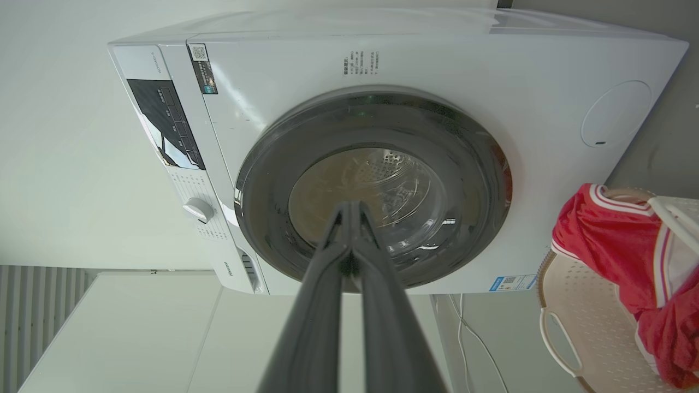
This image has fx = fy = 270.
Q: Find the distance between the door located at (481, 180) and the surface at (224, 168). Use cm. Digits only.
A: 43.6
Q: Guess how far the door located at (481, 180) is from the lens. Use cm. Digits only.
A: 44.0
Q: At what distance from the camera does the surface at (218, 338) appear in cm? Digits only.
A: 127.1
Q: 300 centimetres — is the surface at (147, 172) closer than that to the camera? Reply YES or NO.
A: YES.
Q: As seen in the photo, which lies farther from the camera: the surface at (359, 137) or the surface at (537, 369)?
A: surface at (537, 369)
